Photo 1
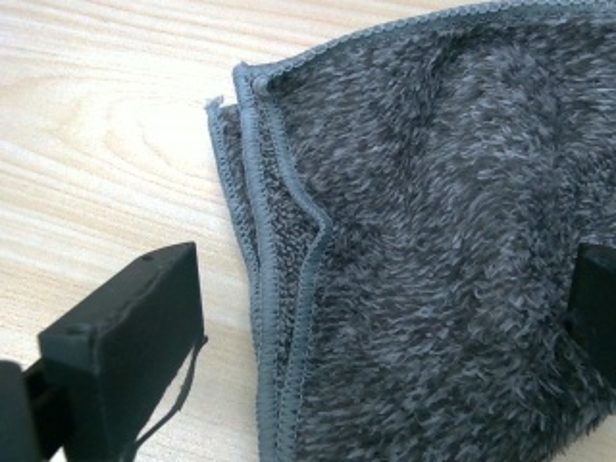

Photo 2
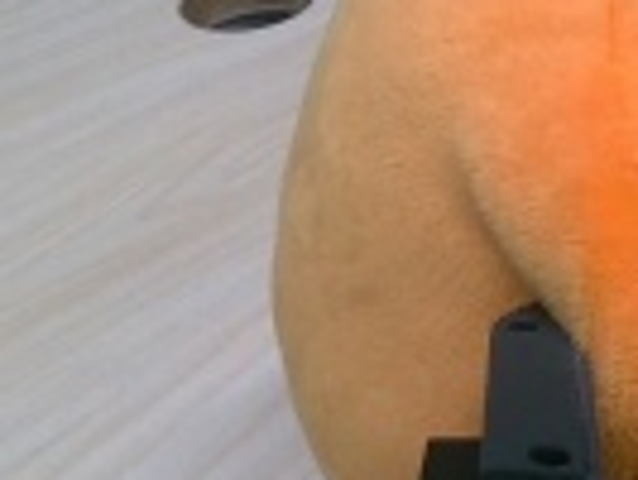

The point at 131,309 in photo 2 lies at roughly 0.28 meters from the camera.
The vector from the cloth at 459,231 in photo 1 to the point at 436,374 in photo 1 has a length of 0.04 meters.
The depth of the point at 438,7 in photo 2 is 0.11 meters.
